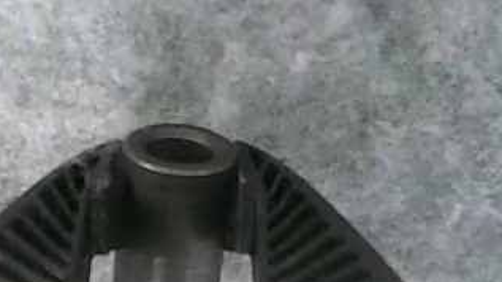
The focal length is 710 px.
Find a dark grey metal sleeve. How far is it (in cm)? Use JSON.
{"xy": [176, 171], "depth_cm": 11.0}
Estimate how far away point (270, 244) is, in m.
0.103
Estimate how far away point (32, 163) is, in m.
0.137
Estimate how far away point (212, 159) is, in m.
0.117
